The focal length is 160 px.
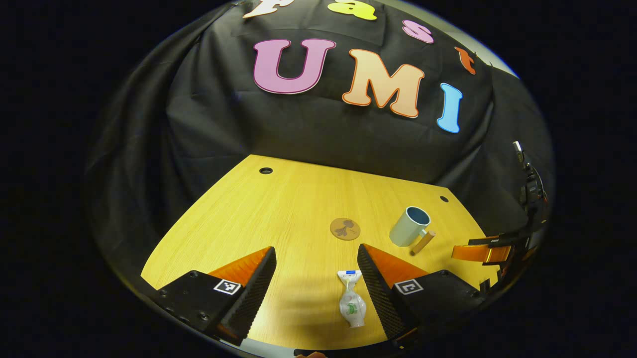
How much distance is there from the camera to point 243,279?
0.259 ft

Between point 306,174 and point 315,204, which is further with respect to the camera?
point 306,174

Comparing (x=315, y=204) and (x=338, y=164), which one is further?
(x=338, y=164)

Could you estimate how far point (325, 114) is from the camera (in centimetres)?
56.1

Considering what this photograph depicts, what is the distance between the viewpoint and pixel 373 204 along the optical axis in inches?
20.03

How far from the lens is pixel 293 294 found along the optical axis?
21.9cm

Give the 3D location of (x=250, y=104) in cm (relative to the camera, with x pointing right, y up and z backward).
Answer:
(-27.5, 36.3, -52.6)

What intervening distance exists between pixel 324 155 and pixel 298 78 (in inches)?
14.97

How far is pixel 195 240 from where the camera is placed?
0.852 ft

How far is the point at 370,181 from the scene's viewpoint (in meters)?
0.658

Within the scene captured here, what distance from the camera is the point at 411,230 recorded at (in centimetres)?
31.0

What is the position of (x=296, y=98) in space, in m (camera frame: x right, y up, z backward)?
(-0.084, 0.366, -0.521)

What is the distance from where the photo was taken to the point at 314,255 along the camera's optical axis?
310mm

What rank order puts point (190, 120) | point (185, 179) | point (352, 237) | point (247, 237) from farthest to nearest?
1. point (185, 179)
2. point (190, 120)
3. point (352, 237)
4. point (247, 237)

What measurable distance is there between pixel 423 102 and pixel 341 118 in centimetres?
38.0

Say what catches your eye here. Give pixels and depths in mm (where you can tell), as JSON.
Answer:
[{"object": "coaster", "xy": [345, 228], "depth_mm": 392}, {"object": "crumpled white toothpaste tube", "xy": [351, 304]}, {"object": "cup", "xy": [409, 226], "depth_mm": 311}]

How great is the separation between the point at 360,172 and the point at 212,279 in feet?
2.357

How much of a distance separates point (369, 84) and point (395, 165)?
42.7cm
